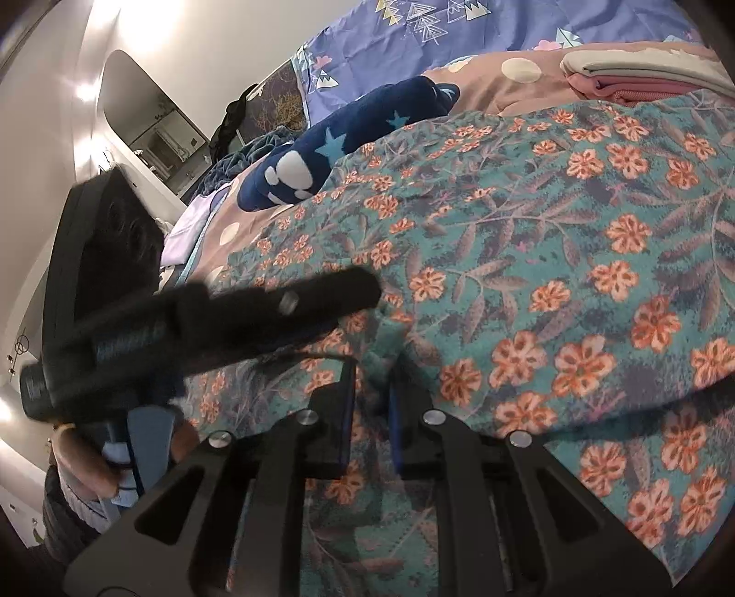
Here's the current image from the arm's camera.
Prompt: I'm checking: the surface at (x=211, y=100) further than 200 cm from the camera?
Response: no

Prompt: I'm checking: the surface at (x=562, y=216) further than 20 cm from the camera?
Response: no

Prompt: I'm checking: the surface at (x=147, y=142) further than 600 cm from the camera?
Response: no

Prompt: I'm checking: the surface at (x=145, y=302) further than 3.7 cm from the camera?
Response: yes

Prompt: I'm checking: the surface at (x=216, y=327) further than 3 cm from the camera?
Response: yes

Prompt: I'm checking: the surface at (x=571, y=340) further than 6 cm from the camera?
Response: yes

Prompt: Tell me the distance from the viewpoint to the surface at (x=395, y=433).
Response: ~7.9 cm

